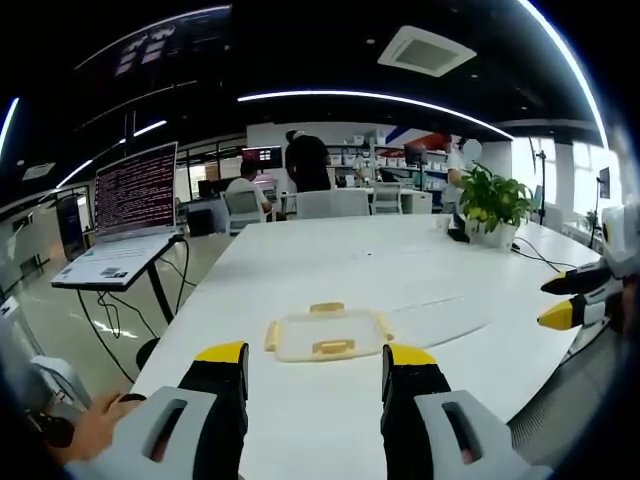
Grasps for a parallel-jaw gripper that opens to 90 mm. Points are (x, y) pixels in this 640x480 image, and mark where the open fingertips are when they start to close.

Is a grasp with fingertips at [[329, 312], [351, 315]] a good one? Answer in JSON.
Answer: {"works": false, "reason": "slips"}

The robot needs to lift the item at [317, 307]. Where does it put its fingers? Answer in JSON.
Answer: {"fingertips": [[305, 315], [348, 314]]}

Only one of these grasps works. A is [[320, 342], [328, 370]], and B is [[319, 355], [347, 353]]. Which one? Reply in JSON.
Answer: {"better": "A", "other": "too_narrow"}

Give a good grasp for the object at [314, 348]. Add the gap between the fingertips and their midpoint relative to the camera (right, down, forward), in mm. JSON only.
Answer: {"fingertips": [[305, 355], [360, 351]], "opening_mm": 82, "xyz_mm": [24, 155, 280]}

